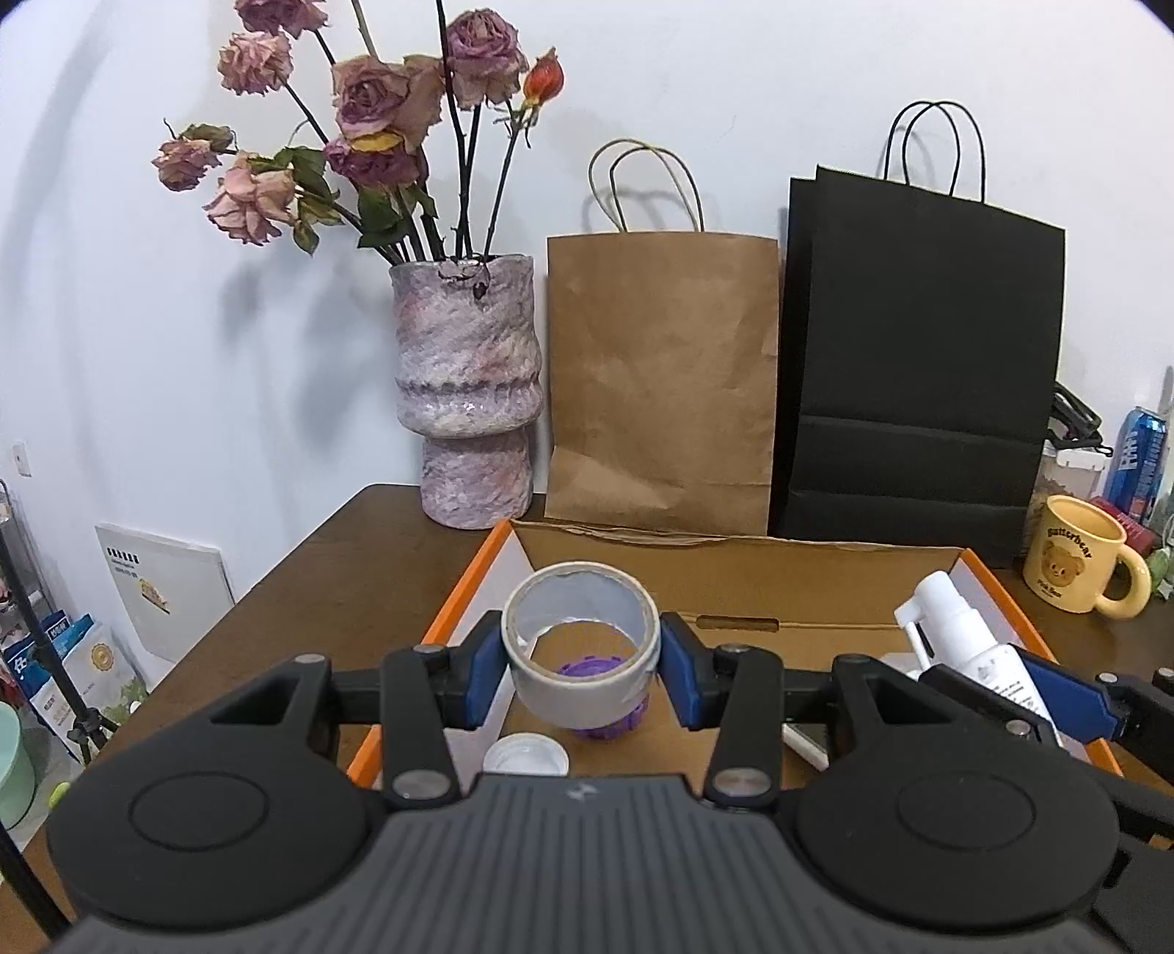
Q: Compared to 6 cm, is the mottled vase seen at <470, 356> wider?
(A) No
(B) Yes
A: B
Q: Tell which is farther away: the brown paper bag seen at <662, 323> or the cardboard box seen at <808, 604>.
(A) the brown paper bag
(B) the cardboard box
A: A
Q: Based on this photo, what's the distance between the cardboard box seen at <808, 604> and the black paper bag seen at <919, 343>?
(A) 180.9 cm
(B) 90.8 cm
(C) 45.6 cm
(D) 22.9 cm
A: D
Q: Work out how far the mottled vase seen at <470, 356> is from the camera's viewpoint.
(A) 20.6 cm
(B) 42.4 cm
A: B
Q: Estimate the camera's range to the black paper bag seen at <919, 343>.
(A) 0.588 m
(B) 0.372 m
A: B
